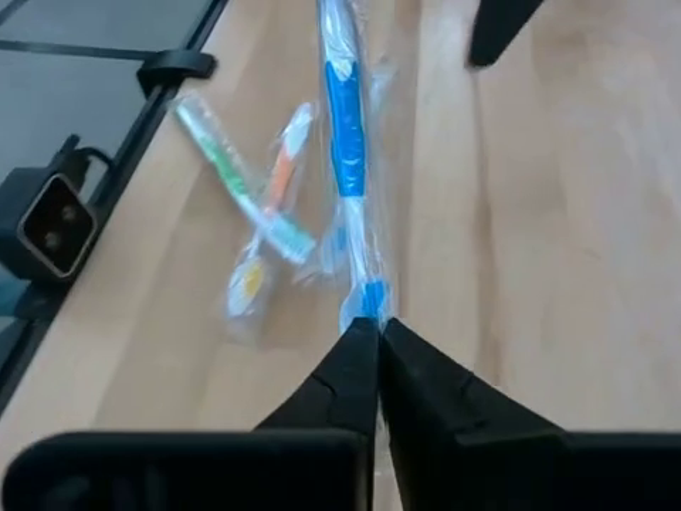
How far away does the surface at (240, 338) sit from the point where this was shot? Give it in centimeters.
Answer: 23.5 cm.
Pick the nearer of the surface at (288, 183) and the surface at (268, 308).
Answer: The surface at (268, 308).
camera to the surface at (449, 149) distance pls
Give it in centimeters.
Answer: 31.5 cm.
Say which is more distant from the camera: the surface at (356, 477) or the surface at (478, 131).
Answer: The surface at (478, 131).
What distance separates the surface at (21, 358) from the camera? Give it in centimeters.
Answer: 22.8 cm.
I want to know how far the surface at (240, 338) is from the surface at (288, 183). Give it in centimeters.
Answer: 10.9 cm.
